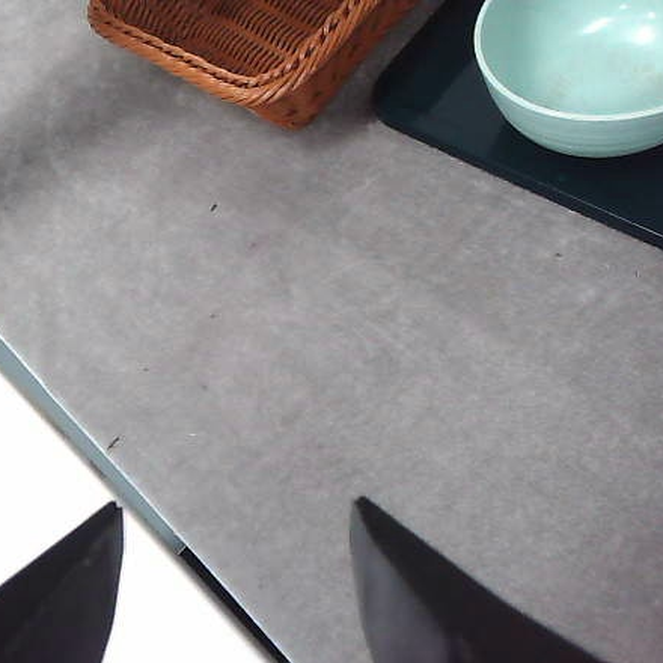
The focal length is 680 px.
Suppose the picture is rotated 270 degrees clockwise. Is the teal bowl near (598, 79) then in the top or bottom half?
top

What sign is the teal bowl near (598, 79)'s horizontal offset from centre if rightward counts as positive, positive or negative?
positive

